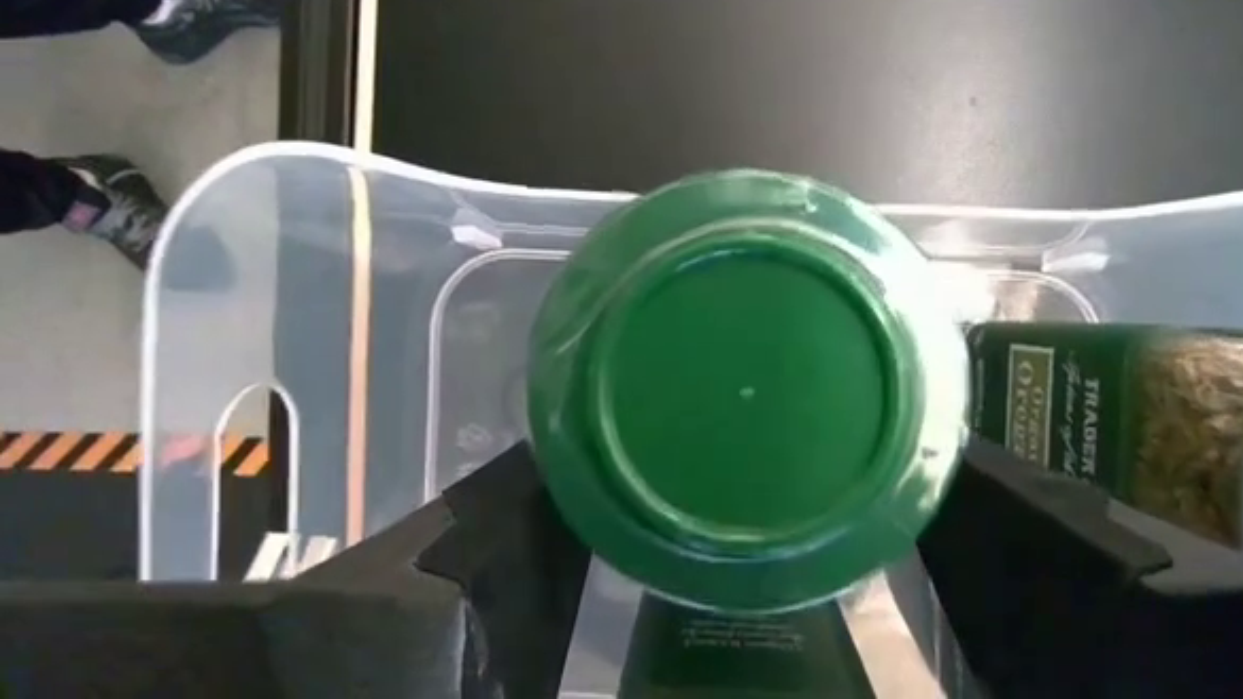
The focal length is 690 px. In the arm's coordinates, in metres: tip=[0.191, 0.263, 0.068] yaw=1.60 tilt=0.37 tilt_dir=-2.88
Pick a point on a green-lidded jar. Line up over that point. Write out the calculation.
Green-lidded jar: at (742, 389)
Where the gripper would land: (752, 438)
Offset right in the picture ≈ -0.002 m
Offset up in the picture ≈ 0.012 m
Picture right, in the arm's axes = (cos(yaw), sin(yaw)) = (cos(1.60), sin(1.60)) = (-0.029, 1.000)
Picture up, in the arm's axes = (-sin(yaw), cos(yaw)) = (-1.000, -0.029)
Move = offset right × picture right + offset up × picture up = -0.002 × (-0.029, 1.000) + 0.012 × (-1.000, -0.029) = (-0.012, -0.002) m
New position = tip + move = (0.191, 0.263) + (-0.012, -0.002) = (0.179, 0.261) m
Distance to move = √((-0.012)² + (-0.002)²) = 0.012 m
Lined up before the move (within 0.02 m)? 0.012 < 0.02, so yes
